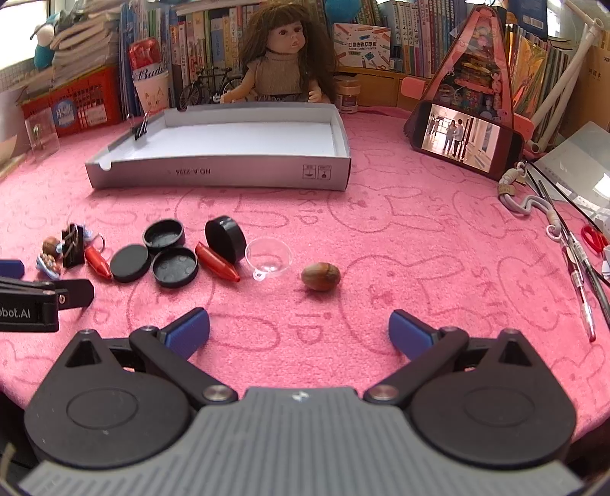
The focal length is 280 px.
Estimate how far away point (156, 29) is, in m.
0.43
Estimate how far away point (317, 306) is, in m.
0.17
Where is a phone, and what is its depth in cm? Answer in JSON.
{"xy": [481, 145], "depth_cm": 32.4}
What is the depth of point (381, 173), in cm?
30.9
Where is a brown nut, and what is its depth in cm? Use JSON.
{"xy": [320, 276], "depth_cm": 17.0}
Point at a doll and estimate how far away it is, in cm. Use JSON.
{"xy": [286, 54], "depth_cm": 42.0}
